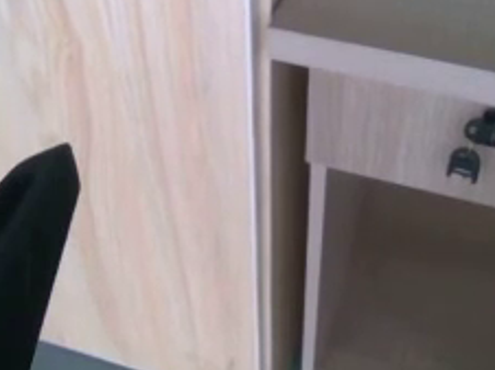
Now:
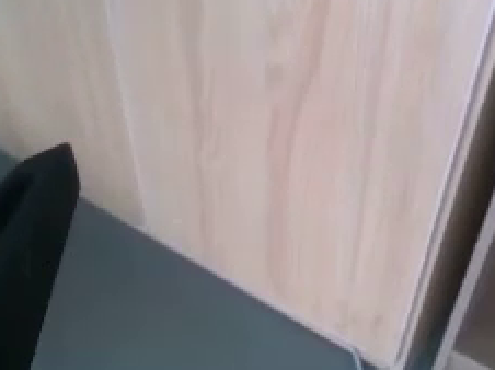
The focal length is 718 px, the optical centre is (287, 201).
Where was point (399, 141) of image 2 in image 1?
[197, 193]
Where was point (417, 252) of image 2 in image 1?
[248, 296]
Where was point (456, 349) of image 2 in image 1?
out of view
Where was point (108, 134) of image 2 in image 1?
out of view
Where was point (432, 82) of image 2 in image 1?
[212, 131]
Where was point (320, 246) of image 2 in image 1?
[153, 304]
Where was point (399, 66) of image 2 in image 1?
[174, 120]
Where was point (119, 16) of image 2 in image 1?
out of view
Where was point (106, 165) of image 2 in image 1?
out of view
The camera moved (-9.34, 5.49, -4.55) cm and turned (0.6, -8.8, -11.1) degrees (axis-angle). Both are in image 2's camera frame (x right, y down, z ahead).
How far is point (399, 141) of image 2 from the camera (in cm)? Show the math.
Same point in image 1: (197, 193)
Lens distortion: small
With the camera's turn undone = (197, 193) rotated by (-0.6, 8.8, 11.1) degrees = (310, 194)
Parallax in x = 310 − 399 = -89 px
Pixels from centre = 310 − 287 = 23 px
Depth = (focal length × move right − pixels from centre × move ahead) / parallax = (718 × (-9.34) − 23 × (-4.55)) / (-89) = (-6706.12 − (-104.65)) / (-89) = -6601.47 / (-89) = 74.2 cm
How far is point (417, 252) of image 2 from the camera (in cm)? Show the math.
Same point in image 1: (248, 296)
Lens distortion: small
With the camera's turn undone = (248, 296) rotated by (-0.6, 8.8, 11.1) degrees = (339, 305)
Parallax in x = 339 − 417 = -78 px
Pixels from centre = 339 − 287 = 52 px
Depth = (focal length × move right − pixels from centre × move ahead) / parallax = (718 × (-9.34) − 52 × (-4.55)) / (-78) = (-6706.12 − (-236.6)) / (-78) = -6469.52 / (-78) = 82.9 cm
